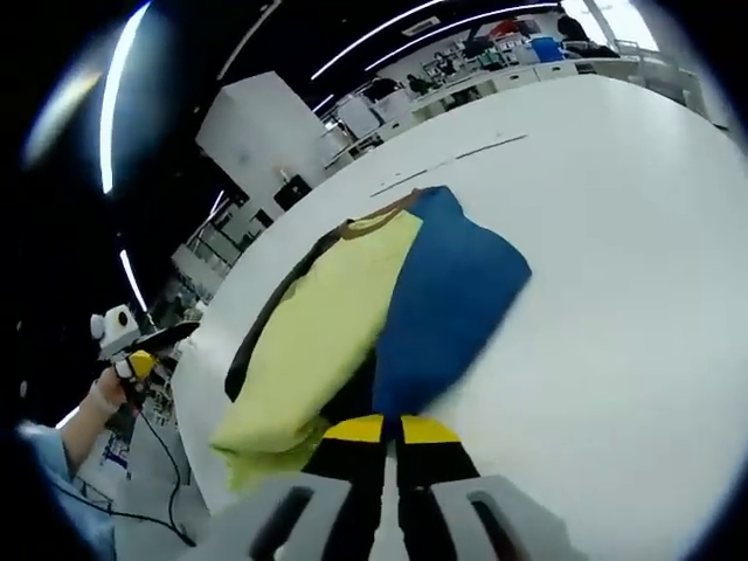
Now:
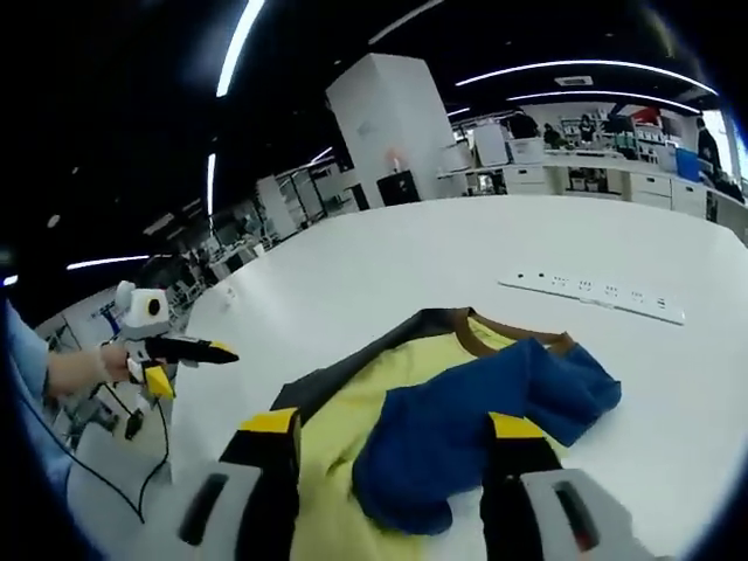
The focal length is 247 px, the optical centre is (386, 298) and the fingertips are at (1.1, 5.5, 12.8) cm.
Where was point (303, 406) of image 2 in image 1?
[249, 340]
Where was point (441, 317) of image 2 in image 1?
[330, 236]
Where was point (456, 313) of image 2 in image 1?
[339, 227]
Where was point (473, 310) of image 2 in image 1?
[351, 219]
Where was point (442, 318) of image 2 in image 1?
[331, 236]
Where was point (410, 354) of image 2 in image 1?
[316, 268]
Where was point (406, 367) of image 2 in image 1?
[314, 276]
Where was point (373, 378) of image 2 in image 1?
[295, 294]
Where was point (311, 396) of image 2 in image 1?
[256, 329]
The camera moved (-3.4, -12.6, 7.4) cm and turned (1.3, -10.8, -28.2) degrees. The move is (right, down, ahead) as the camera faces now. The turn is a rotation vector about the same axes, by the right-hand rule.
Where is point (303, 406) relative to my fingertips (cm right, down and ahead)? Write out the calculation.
In image 1: (249, 340)
Lens distortion: too large to triangulate
Estimated depth ≈ 22.2 cm
Right of the camera ≈ -8.4 cm
Down from the camera ≈ 10.8 cm
From the fingertips = (right, down, depth) - fingertips = (-8.4, 10.8, 22.2) - (1.1, 5.5, 12.8) = (-9.5, 5.3, 9.4) cm
If I closed now, would that point be between the fingertips? no
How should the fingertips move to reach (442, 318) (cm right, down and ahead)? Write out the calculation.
In image 1: (331, 236)
Lens distortion: small
With the camera's turn undone = (331, 236) rotated by (-1.3, 10.8, 28.2) degrees = (410, 235)
Disparity in y = 235 - 318 = -83 px
Pixels from centre = 235 - 298 = -63 px
Depth = (focal length * move down - pixels from centre * move ahead) / disparity = (247 * (-12.6) - (-63) * 7.4) / (-83) = (-3112.2 - (-466.2)) / (-83) = -2646 / (-83) = 31.9 cm
Right of the camera = (x - centre x) * depth / focal length = (442 - 386) * 31.9 / 247 = 7.2 cm
Down from the camera = (y - centre y) * depth / focal length = (318 - 298) * 31.9 / 247 = 2.6 cm
From the fingertips = (right, down, depth) - fingertips = (7.2, 2.6, 31.9) - (1.1, 5.5, 12.8) = (6.1, -2.9, 19.1) cm
If I closed now, would that point be between the fingertips? no
